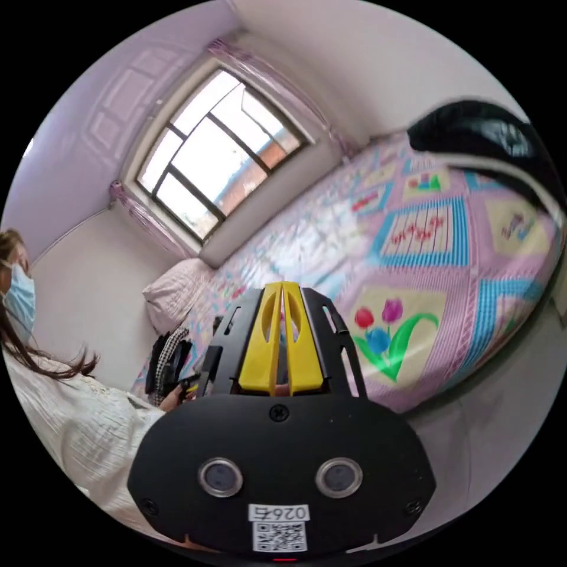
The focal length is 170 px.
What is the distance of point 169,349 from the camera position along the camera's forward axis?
0.888 metres

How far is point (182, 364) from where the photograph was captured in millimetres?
925

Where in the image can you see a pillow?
[174,286]

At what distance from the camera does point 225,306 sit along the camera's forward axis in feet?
3.667

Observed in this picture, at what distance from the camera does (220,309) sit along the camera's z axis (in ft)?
3.686

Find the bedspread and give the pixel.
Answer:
[426, 230]

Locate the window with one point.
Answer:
(213, 147)

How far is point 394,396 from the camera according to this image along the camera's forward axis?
22.5cm

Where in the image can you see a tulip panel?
(392, 331)
